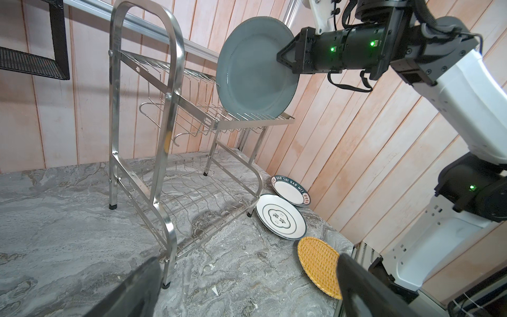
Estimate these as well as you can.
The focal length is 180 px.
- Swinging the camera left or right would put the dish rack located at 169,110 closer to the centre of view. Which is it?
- Left
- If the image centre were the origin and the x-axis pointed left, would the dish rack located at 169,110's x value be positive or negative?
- Positive
